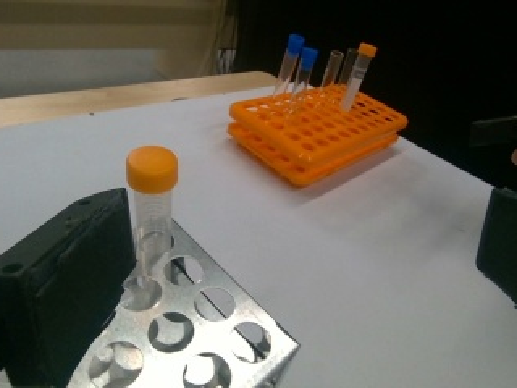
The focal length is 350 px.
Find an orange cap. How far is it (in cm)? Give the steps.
Location: (152, 160)
Edge pixels: (126, 169), (176, 169)
Size in pixels = 176 - 126 = 50 px
True size ~ 2.0 cm
Depth = focal length * true size / size in pixels = 350 * 2.0 / 50 = 14.0 cm
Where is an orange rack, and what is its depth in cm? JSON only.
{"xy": [307, 138], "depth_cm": 37.6}
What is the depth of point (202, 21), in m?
1.71
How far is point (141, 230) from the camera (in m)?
0.16
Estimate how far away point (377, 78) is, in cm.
116.8
